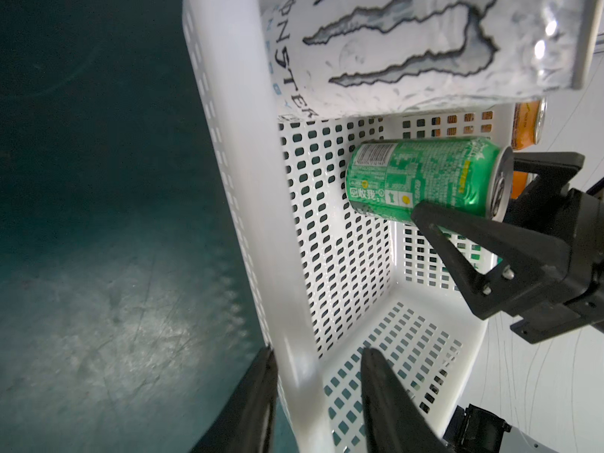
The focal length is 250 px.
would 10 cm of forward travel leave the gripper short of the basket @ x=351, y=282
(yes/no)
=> yes
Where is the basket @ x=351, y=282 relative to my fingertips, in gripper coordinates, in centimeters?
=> It's 3.0 cm to the right, 8.2 cm down and 14.0 cm forward in the gripper's frame.
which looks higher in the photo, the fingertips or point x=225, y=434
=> The fingertips are higher in the photo.
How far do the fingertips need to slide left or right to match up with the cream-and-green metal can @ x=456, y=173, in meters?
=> 0.081 m to the right, more or less.
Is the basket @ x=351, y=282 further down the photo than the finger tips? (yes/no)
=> No.
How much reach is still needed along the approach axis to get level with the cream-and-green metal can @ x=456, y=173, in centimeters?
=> Approx. 8.4 cm.
